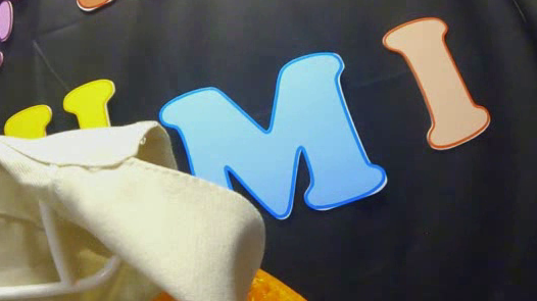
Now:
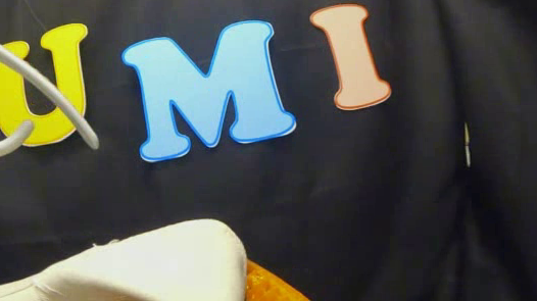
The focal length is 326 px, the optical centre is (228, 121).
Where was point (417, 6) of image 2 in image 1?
[493, 10]
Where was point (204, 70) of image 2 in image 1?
[264, 124]
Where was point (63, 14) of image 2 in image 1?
[86, 70]
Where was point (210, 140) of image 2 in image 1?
[281, 210]
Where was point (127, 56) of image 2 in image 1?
[165, 115]
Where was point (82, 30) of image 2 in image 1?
[109, 87]
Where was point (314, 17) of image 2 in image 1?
[387, 40]
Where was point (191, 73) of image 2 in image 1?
[248, 129]
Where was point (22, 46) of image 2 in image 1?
[44, 111]
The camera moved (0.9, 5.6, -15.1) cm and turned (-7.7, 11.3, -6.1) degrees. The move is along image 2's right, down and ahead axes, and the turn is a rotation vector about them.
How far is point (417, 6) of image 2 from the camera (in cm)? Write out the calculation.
Same point in image 1: (493, 10)
Lens distortion: too large to triangulate
Estimated depth ≈ 76.4 cm
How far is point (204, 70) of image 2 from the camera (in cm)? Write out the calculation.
Same point in image 1: (264, 124)
Lens distortion: too large to triangulate
Estimated depth ≈ 73.0 cm
